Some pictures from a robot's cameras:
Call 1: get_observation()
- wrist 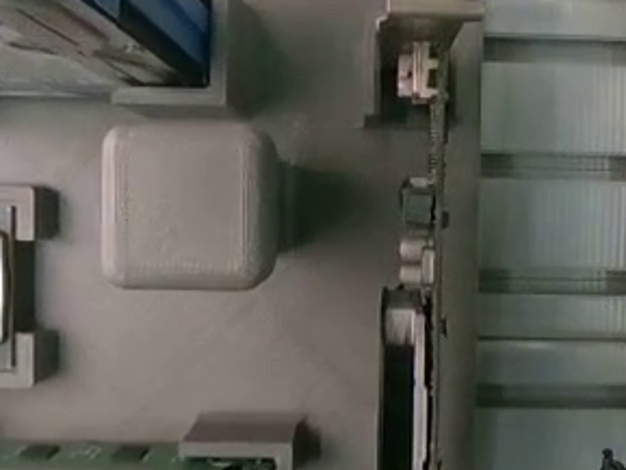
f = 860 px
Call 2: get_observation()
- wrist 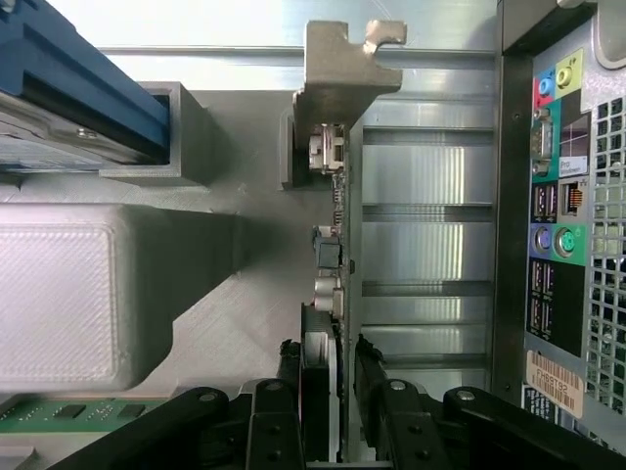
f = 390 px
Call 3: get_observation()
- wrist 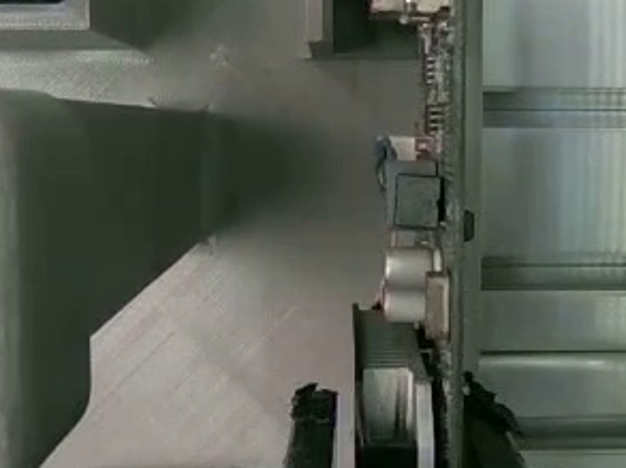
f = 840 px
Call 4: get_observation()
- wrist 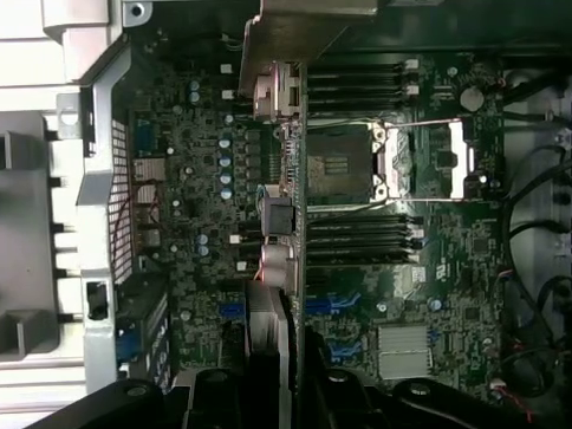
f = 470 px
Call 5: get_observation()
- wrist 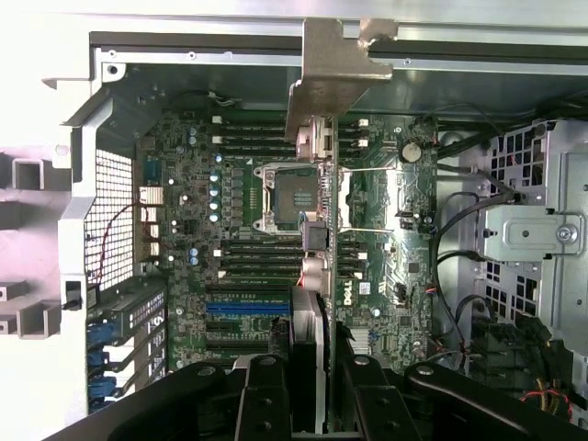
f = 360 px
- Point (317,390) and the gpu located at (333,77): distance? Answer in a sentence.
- Taking depth into account, point (317,390) and the gpu located at (333,77) are 9.7 cm apart.
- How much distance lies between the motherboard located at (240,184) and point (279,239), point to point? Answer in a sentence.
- The actual distance between the motherboard located at (240,184) and point (279,239) is close to 7.0 cm.
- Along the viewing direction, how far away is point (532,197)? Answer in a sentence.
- The distance from the camera to point (532,197) comes out to 32.2 cm.
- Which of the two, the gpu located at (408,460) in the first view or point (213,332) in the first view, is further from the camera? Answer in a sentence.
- From the camera's viewpoint, the farther of the gpu located at (408,460) in the first view and point (213,332) in the first view is point (213,332) in the first view.
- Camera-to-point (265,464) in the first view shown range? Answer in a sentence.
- The distance from the camera to point (265,464) in the first view shown comes out to 27.0 cm.
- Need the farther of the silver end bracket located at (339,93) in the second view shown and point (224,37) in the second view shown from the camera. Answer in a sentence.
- Between the silver end bracket located at (339,93) in the second view shown and point (224,37) in the second view shown, the more distant from the lens is point (224,37) in the second view shown.
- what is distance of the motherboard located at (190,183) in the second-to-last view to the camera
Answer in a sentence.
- The distance between the lens and the motherboard located at (190,183) in the second-to-last view is 37.6 cm.
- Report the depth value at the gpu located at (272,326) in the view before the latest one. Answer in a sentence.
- The z-distance from the camera to the gpu located at (272,326) in the view before the latest one is 13.1 cm.
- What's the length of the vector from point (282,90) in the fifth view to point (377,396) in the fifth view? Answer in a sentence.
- As the crow flies, point (282,90) in the fifth view to point (377,396) in the fifth view is 26.5 cm.
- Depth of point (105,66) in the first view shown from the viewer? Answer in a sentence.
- Point (105,66) in the first view shown has a depth from the camera of 22.6 cm.
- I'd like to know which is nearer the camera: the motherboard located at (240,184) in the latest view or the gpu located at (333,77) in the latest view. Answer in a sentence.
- Depth-wise, of the motherboard located at (240,184) in the latest view and the gpu located at (333,77) in the latest view, the nearer is the gpu.
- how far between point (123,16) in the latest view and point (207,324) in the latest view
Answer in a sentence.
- Between point (123,16) in the latest view and point (207,324) in the latest view, the distance is 34.2 cm.
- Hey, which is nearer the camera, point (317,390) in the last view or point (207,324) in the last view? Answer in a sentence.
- Checking point (317,390) in the last view against point (207,324) in the last view, the one with less depth is point (317,390) in the last view.
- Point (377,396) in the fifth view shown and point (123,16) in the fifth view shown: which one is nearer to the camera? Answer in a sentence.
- From the camera's viewpoint, the closer of point (377,396) in the fifth view shown and point (123,16) in the fifth view shown is point (377,396) in the fifth view shown.
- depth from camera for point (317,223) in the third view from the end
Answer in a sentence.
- The camera sees point (317,223) in the third view from the end at a depth of 19.7 cm.
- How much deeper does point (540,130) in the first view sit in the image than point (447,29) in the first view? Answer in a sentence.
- Along the depth axis, point (540,130) in the first view lies beyond point (447,29) in the first view by 10.7 cm.
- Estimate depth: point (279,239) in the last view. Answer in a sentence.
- Point (279,239) in the last view is at a depth of 38.0 cm.
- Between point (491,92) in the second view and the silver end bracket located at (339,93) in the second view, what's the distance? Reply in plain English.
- Straight-line distance, point (491,92) in the second view to the silver end bracket located at (339,93) in the second view: 15.2 cm.
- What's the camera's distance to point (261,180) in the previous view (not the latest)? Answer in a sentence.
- The z-distance from the camera to point (261,180) in the previous view (not the latest) is 38.0 cm.
